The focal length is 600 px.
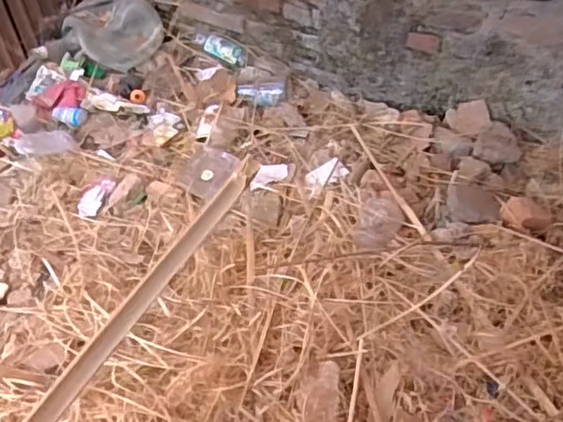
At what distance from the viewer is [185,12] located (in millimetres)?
1544

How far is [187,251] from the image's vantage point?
511 mm

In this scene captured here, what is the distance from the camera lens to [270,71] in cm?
141.4

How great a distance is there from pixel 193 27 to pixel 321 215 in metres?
0.753

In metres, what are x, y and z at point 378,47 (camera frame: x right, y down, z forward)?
(0.212, -0.358, 1.313)

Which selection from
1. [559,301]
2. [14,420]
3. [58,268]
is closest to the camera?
[14,420]

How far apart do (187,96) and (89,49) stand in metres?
0.290

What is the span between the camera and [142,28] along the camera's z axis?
1.501 meters

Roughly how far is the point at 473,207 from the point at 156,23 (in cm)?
92.3

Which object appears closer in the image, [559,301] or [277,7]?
[559,301]

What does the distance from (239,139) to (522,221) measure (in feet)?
1.919

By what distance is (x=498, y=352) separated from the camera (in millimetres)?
882

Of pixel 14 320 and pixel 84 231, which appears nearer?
pixel 14 320

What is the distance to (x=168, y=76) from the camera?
1447mm

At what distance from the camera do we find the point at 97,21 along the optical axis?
4.897 ft

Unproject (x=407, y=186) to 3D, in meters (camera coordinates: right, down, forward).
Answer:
(0.244, -0.048, 1.159)

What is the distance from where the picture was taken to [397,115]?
1300 mm

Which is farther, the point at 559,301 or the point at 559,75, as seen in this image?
the point at 559,75

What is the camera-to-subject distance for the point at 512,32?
3.891 ft

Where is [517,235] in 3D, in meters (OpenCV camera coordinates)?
(0.397, 0.041, 1.007)

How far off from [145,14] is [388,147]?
0.725 m

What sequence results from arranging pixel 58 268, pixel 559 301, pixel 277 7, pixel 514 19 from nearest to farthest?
1. pixel 559 301
2. pixel 58 268
3. pixel 514 19
4. pixel 277 7

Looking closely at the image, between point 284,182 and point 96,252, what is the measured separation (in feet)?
1.235
